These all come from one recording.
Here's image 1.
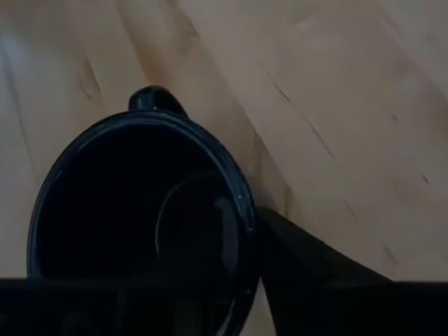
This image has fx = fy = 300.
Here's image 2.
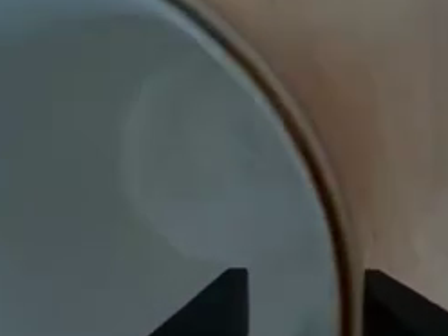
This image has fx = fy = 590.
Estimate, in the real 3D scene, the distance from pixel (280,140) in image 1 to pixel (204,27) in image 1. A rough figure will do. 10 cm
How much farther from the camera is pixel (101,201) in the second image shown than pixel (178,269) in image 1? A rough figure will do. 11 cm
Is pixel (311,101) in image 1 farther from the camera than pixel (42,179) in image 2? Yes
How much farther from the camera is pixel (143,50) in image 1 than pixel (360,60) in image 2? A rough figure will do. 6 cm
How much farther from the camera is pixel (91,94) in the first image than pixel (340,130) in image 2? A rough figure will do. 7 cm
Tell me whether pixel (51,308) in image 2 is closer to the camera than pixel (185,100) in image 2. Yes
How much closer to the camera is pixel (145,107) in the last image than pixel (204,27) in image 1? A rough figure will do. 5 cm
